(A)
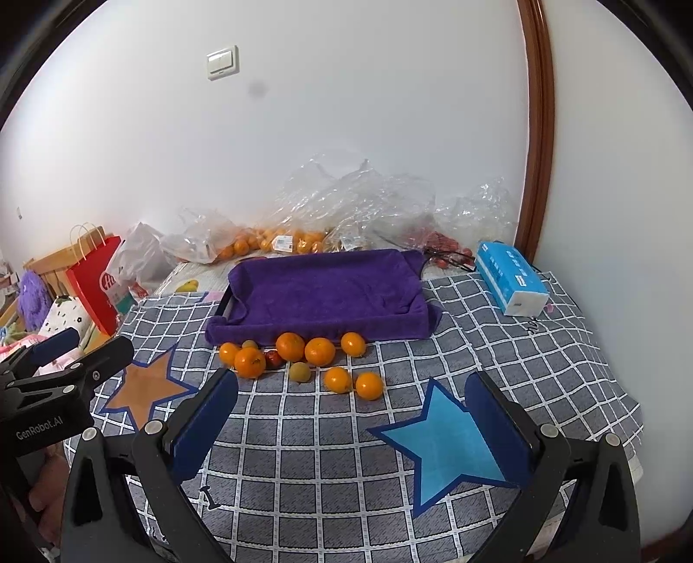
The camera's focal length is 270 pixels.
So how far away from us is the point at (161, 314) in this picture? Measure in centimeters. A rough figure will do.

44

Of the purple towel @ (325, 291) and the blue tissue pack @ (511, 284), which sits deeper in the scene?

purple towel

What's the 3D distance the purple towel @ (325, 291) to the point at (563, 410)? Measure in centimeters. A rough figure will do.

43

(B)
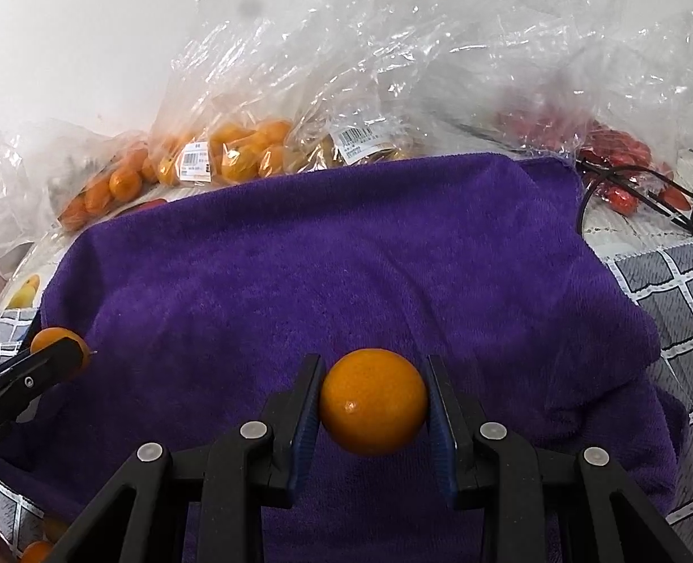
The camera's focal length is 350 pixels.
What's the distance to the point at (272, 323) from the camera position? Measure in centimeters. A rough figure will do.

17

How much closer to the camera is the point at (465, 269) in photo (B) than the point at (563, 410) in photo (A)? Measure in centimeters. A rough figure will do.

7

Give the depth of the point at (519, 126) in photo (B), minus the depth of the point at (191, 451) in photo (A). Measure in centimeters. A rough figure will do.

14

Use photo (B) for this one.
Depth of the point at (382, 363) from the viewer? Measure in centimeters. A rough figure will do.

10

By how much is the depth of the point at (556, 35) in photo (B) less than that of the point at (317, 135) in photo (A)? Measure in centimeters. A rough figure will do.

41

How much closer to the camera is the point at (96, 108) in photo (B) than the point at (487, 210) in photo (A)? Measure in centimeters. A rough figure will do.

19

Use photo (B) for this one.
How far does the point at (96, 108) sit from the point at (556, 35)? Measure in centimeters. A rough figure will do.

52

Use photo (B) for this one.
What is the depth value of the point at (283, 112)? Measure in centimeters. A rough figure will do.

28

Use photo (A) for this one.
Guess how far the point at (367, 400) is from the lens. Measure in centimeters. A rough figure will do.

30

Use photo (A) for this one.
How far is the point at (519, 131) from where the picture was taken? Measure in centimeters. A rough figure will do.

49

